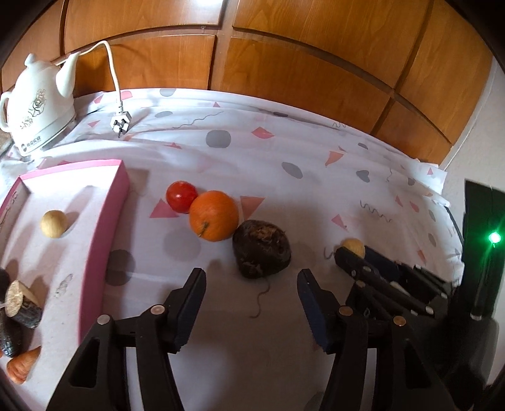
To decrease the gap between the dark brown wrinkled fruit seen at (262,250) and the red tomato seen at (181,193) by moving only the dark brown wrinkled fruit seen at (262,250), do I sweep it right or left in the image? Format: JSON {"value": "left"}
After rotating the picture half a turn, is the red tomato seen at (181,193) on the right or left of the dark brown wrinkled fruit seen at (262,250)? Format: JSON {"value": "right"}
